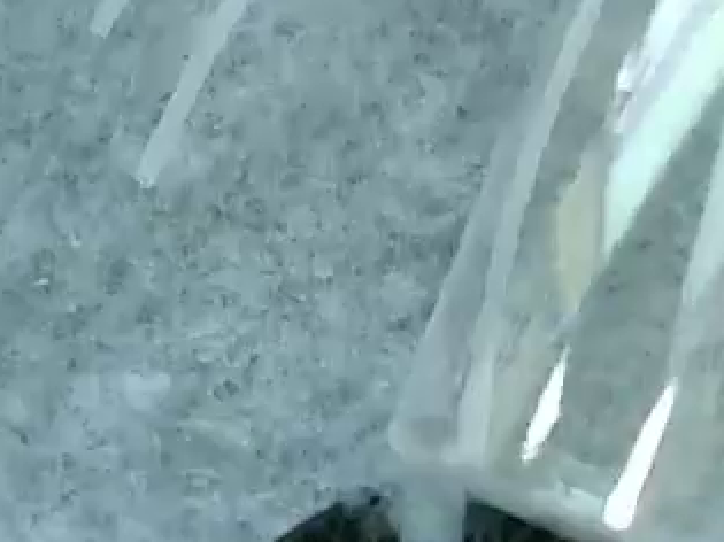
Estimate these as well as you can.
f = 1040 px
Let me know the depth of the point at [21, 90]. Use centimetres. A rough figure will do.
Around 16 cm.
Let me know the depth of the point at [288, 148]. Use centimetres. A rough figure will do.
Depth: 15 cm.
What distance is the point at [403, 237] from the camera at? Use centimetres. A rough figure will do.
Close to 14 cm.
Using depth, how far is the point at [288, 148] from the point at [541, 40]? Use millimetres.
About 38 mm, straight-line.
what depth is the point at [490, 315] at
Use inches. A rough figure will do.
5 in, roughly.
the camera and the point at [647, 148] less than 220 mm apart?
yes
